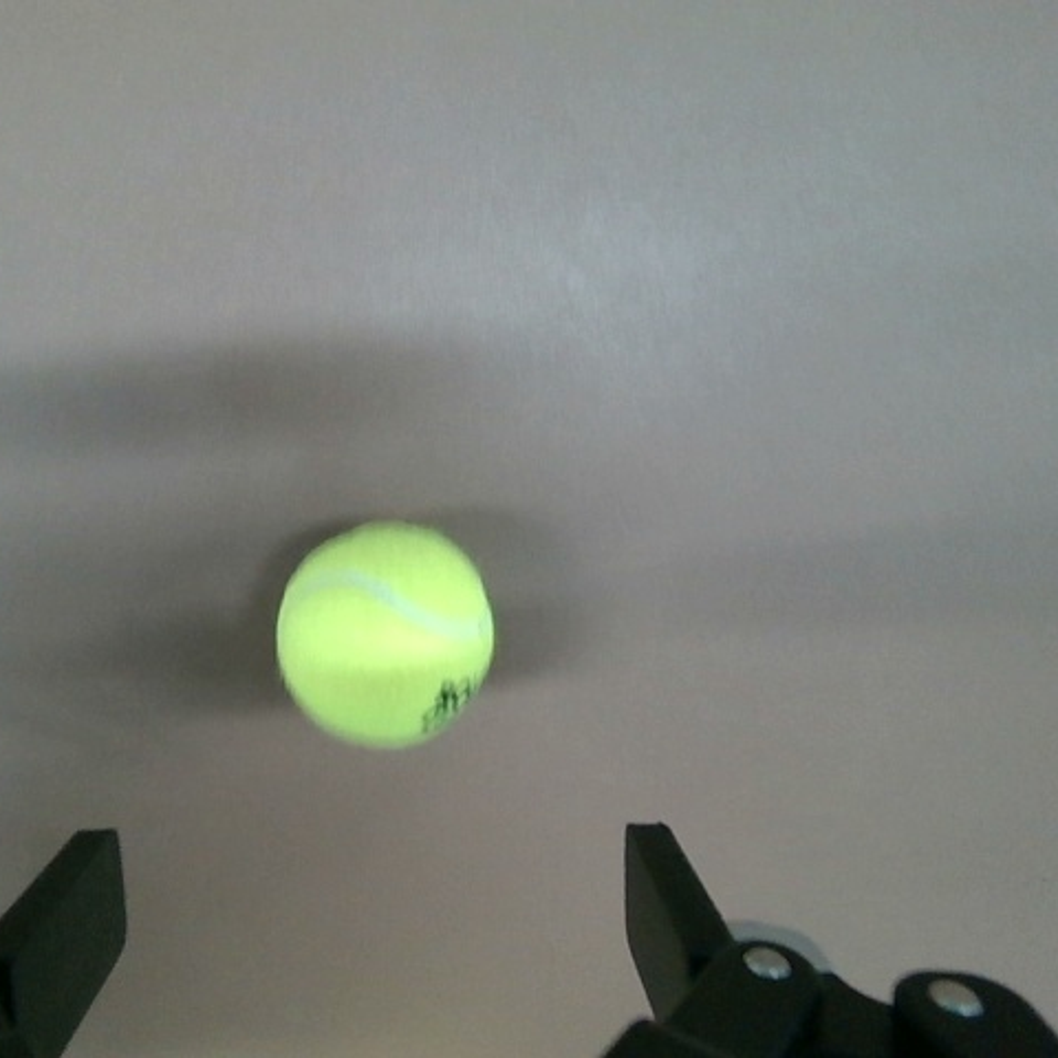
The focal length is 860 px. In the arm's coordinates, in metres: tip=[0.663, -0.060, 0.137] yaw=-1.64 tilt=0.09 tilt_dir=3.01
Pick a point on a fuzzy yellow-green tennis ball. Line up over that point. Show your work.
Fuzzy yellow-green tennis ball: pixel (384, 616)
Spot straight below the gripper: (392, 675)
Offset right in the picture ≈ -0.002 m
Offset up in the picture ≈ 0.018 m
Picture right, in the arm's axes = (cos(yaw), sin(yaw)) = (cos(-1.64), sin(-1.64)) = (-0.069, -0.998)
Picture up, in the arm's axes = (-sin(yaw), cos(yaw)) = (0.998, -0.069)
Move = offset right * picture right + offset up * picture up = -0.002 * (-0.069, -0.998) + 0.018 * (0.998, -0.069) = (0.018, 0.001) m
New position = tip + move = (0.663, -0.060) + (0.018, 0.001) = (0.681, -0.059) m
Length of the move = sqrt(0.018^2 + 0.001^2) = 0.018 m
Already lined up (within 0.02 m)? 0.018 < 0.02, so yes
